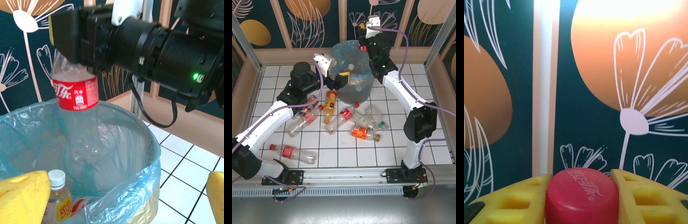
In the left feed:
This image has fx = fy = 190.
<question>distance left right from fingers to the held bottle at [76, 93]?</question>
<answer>0.070 m to the left, approximately.</answer>
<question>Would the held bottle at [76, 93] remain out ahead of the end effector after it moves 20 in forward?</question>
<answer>No.</answer>
